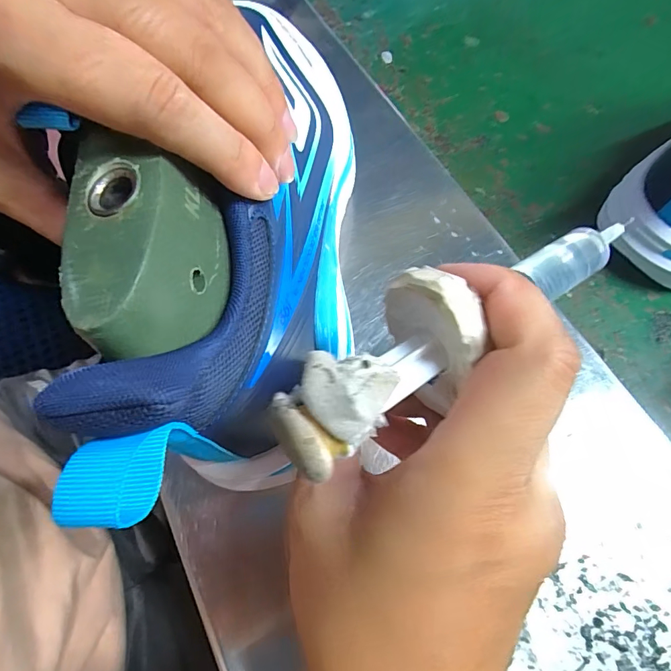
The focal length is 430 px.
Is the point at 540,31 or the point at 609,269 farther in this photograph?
the point at 540,31

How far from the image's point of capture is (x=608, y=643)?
183 mm

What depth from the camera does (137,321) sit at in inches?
4.27

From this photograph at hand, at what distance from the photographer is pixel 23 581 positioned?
251 mm

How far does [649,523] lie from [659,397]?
0.086 metres

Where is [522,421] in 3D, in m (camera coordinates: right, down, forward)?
(0.042, 0.019, 0.096)

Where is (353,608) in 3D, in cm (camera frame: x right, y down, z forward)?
(0.5, 6.7, 10.6)

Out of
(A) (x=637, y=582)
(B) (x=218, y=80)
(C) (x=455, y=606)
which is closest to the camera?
(C) (x=455, y=606)

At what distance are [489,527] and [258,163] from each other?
120 mm

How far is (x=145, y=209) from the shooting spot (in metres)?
0.115

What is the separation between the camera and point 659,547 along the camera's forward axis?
196 mm

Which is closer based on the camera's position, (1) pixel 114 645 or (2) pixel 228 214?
(2) pixel 228 214

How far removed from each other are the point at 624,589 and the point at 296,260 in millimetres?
203

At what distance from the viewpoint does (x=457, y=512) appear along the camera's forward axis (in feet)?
0.315

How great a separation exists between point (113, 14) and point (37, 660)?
31.0 cm

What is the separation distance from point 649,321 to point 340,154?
8.68 inches

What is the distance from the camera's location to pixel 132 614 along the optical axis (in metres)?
0.314

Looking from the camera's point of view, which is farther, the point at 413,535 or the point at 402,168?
the point at 402,168

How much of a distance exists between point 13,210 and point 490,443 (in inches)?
6.56

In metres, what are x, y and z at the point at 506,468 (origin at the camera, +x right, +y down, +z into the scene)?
(0.038, 0.030, 0.096)

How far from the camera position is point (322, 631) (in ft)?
0.362

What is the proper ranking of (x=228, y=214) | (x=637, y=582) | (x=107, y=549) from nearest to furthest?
(x=228, y=214), (x=637, y=582), (x=107, y=549)

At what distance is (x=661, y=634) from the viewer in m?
0.183
